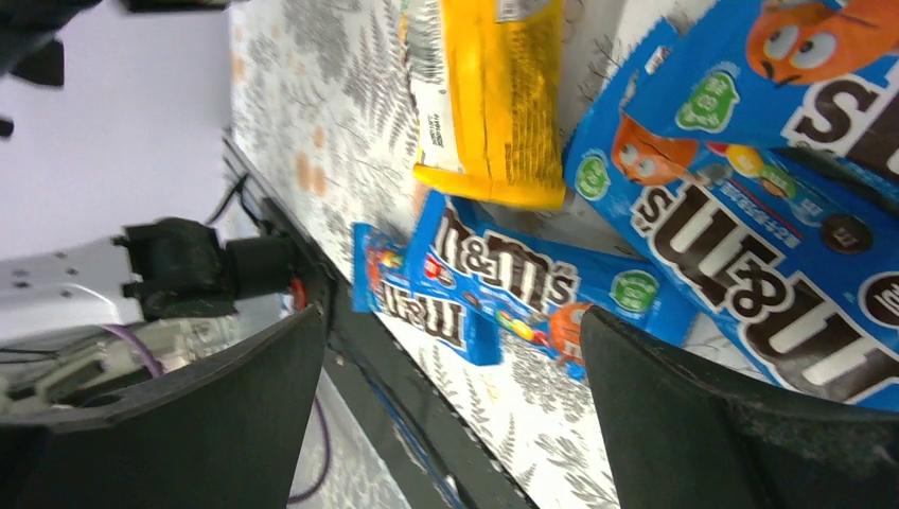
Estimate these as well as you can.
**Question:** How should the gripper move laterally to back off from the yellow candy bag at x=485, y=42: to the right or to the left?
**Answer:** left

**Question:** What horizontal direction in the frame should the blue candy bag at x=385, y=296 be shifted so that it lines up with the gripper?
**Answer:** right

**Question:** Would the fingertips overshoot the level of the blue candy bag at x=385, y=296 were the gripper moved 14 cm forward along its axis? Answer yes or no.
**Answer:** yes

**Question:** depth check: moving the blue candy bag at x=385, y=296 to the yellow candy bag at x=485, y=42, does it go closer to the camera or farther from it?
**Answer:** closer

